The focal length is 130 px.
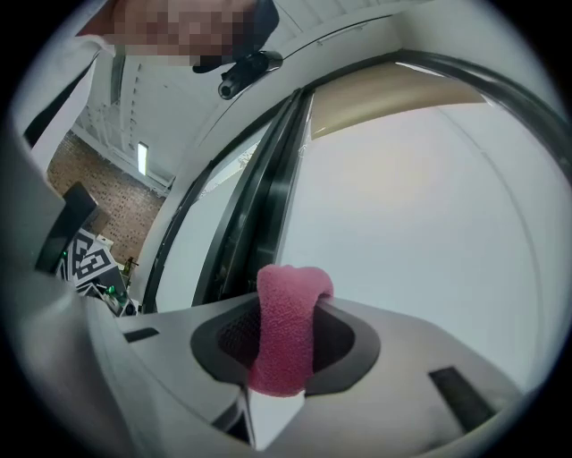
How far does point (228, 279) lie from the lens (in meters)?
0.24

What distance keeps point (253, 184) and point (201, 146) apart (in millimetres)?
2069

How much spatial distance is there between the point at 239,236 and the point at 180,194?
2.82 meters

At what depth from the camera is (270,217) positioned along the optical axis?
0.31 metres

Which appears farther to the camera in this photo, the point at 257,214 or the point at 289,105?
the point at 289,105

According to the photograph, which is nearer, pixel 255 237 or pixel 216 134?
pixel 255 237

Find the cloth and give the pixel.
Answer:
[287, 330]

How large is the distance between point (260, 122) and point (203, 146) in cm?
104.2

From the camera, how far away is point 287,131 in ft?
1.50

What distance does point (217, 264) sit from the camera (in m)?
0.26

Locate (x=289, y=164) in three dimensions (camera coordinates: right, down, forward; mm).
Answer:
(6, -183, 382)

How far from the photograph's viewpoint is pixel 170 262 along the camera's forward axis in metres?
1.09

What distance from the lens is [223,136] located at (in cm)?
147.8

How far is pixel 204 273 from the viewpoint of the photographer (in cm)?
26.7

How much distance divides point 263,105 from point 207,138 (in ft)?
3.15

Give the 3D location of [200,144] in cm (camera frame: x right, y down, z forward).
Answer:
(-127.4, -119.9, 162.5)

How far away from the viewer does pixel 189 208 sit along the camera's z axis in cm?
156.4
